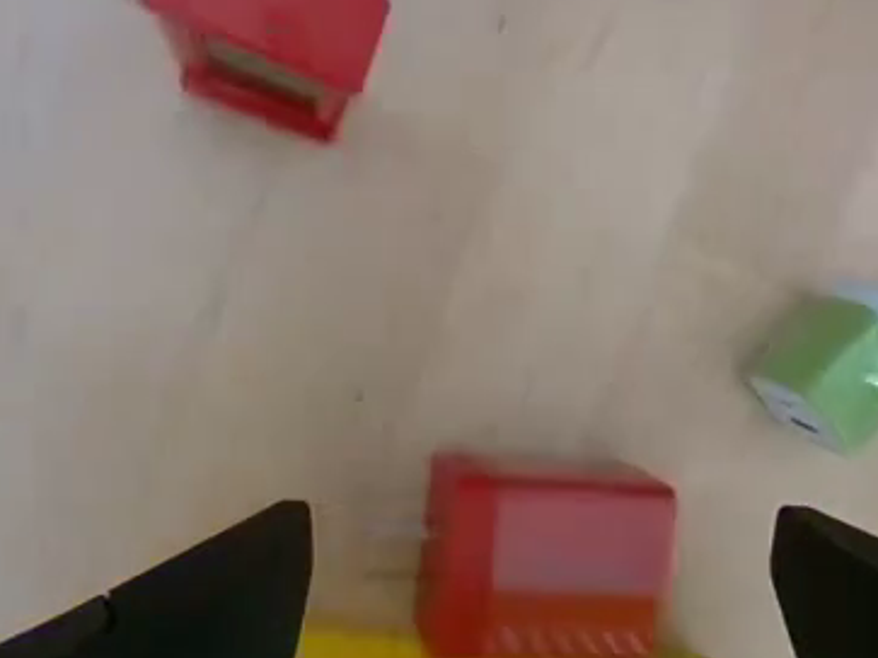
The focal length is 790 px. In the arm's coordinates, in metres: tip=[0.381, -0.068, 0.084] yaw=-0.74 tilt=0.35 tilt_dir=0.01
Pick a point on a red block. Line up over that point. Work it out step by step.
Red block: at (545, 562)
Spot straight below the gripper: (416, 438)
Offset right in the image ≈ 0.022 m
Offset up in the image ≈ -0.024 m
Image right, in the arm's axes = (cos(yaw), sin(yaw)) = (cos(-0.74), sin(-0.74)) = (0.738, -0.674)
Image up, in the arm's axes = (-sin(yaw), cos(yaw)) = (0.674, 0.738)
Move = offset right × image right + offset up × image up = 0.022 × (0.738, -0.674) + (-0.024) × (0.674, 0.738) = (0.000, -0.033) m
New position = tip + move = (0.381, -0.068) + (0.000, -0.033) = (0.381, -0.101) m
Distance to move = √(0.000² + (-0.033)²) = 0.033 m
Lined up already (within 0.02 m)? 0.033 ≥ 0.02, so no
